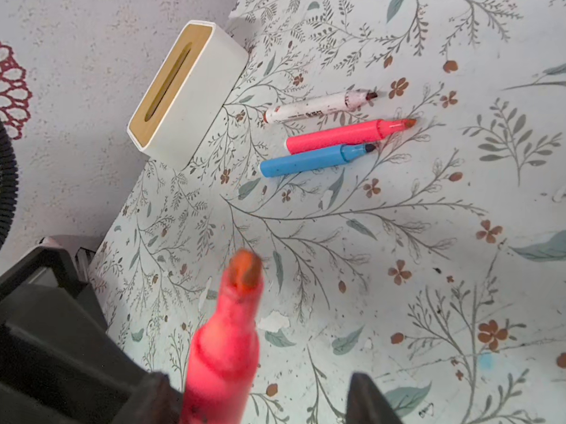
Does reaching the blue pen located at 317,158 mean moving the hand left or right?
right

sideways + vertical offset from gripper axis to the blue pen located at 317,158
right 0.052 m; down 0.044 m

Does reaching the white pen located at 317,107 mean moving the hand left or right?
right

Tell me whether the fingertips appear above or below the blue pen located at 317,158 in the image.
below

